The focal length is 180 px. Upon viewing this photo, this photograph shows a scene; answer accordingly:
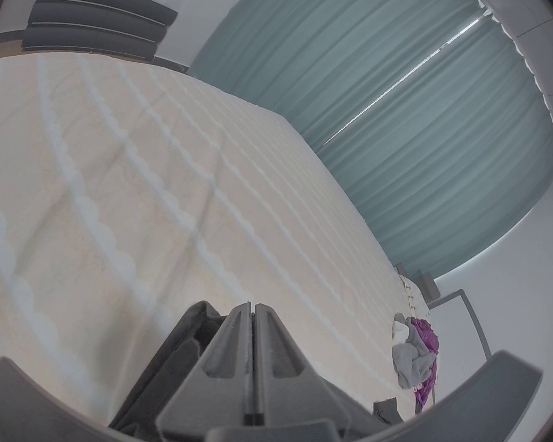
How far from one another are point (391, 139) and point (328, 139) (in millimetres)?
503

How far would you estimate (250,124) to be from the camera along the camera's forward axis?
0.509 m

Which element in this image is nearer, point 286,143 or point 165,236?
point 165,236

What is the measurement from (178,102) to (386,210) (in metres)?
1.618

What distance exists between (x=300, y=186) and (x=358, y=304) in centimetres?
33.8

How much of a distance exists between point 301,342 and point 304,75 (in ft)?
5.769

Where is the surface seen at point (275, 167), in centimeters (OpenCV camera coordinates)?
(-0.1, -13.6, 44.3)

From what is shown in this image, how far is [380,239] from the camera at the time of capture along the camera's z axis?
5.080 ft

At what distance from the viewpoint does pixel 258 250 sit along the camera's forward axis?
23.8 centimetres

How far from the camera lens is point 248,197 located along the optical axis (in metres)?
0.285

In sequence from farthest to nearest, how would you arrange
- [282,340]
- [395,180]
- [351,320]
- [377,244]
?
[395,180] > [377,244] > [351,320] > [282,340]

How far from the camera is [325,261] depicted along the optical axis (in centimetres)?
37.8

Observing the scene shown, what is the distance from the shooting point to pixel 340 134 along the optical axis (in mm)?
1345

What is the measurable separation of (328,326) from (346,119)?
1489mm

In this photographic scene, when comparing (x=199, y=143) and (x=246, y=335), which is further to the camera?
(x=199, y=143)

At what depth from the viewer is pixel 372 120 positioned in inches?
47.87

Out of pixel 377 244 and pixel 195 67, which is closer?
pixel 377 244

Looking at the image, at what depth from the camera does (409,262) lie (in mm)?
1559

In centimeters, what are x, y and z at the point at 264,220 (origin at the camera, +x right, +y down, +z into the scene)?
(-2.0, -0.1, 28.5)

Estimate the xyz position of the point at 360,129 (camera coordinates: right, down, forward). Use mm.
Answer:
(679, -708, 1272)

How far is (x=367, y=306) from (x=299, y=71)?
1712mm

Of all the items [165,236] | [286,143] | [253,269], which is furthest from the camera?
[286,143]

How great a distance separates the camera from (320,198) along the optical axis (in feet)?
1.929
